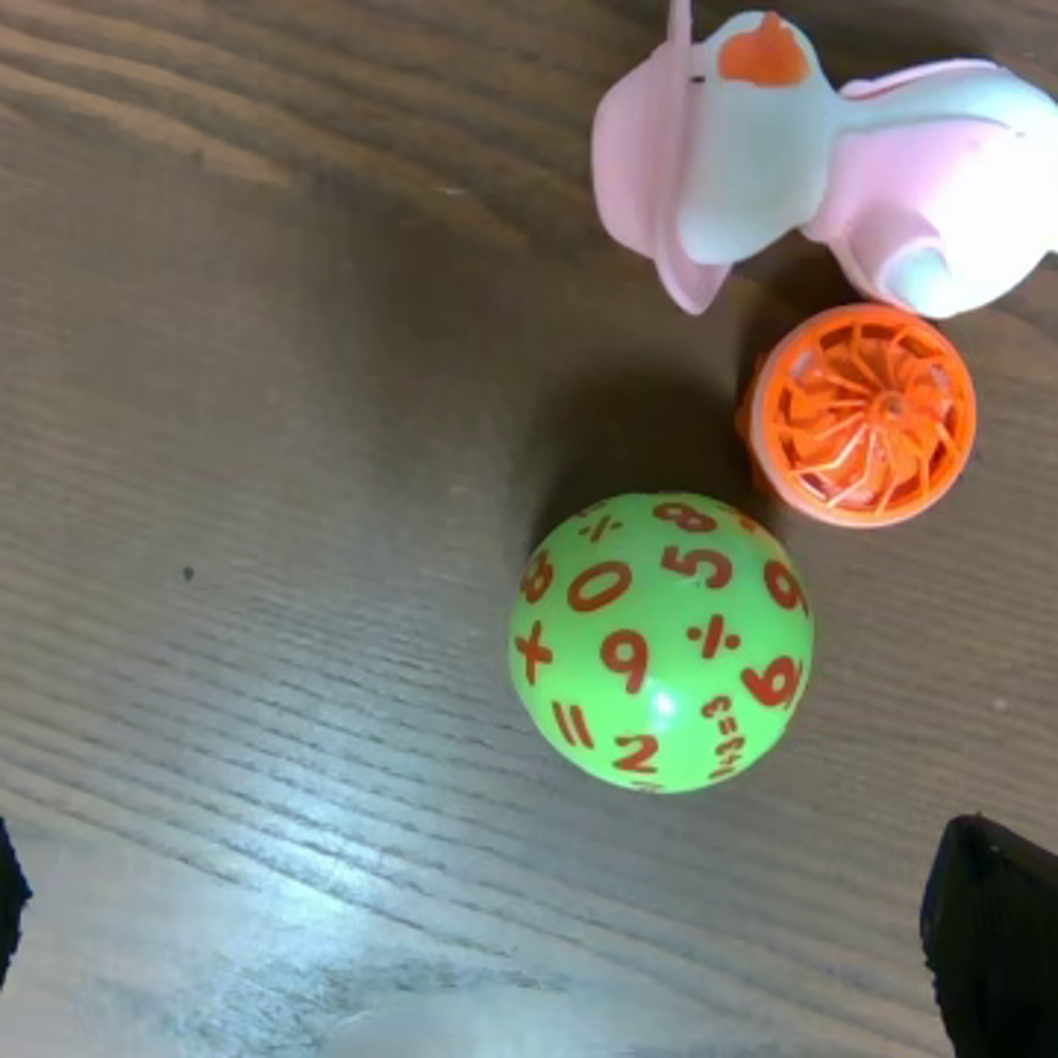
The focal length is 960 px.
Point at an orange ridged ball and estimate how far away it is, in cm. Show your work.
Position in the image: (859, 418)
Edge pixels: (747, 415), (974, 415)
Apparent span = 974 - 747 = 227 px
Actual span ≈ 5.2 cm
Distance from the camera = focal length * actual span / apparent span = 960 * 5.2 / 227 = 22.0 cm
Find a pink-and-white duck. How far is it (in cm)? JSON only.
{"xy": [833, 177], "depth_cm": 20.3}
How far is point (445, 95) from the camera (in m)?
0.243
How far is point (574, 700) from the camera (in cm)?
19.1
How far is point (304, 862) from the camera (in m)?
0.251
